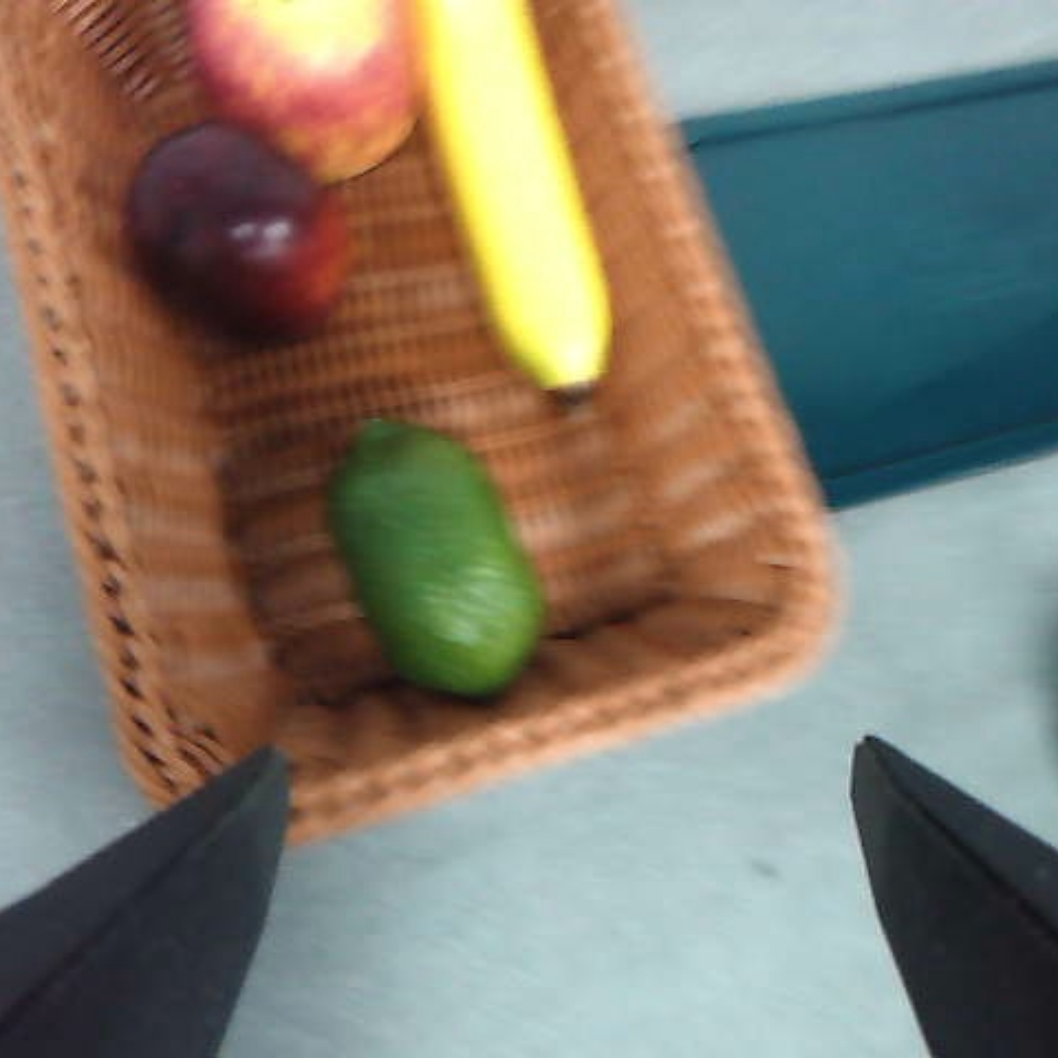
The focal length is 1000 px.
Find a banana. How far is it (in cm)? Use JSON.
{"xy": [512, 201], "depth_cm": 30.8}
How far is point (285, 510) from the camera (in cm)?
31.7
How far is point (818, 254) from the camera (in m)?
0.378
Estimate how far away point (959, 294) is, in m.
0.383
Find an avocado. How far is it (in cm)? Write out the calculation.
Location: (435, 558)
Edges: (370, 425), (497, 694)
Size in pixels = sqrt((497 - 370)^2 + (694 - 425)^2) = 297 px
Physical size: about 8.5 cm
Depth = focal length * physical size / size in pixels = 1000 * 8.5 / 297 = 28.6 cm
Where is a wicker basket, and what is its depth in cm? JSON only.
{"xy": [95, 549], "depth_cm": 25.5}
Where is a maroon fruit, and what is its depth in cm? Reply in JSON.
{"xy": [239, 228], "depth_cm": 27.6}
